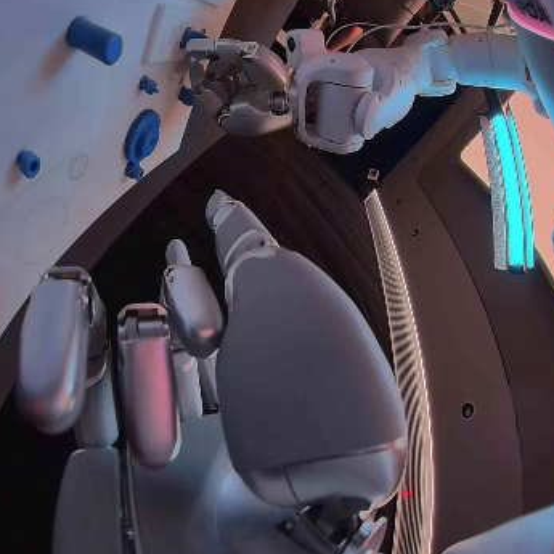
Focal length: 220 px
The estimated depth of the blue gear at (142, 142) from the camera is 0.210 metres.
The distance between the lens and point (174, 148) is 0.359 metres.
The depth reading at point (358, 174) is 2.854 metres.
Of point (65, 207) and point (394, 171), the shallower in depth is point (65, 207).
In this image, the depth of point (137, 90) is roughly 0.166 metres.
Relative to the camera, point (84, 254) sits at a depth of 0.230 metres.
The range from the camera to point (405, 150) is 2.647 metres.
